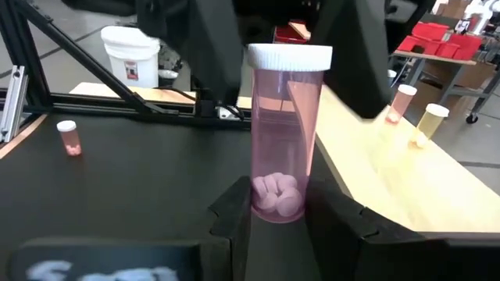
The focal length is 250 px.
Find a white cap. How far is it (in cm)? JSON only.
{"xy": [271, 57], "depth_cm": 7.2}
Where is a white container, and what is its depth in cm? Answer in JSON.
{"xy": [133, 49], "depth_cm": 207.2}
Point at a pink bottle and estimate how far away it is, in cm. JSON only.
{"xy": [289, 65], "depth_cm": 7.2}
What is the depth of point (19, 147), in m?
0.455
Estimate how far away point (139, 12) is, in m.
0.117
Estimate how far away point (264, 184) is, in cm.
9.2
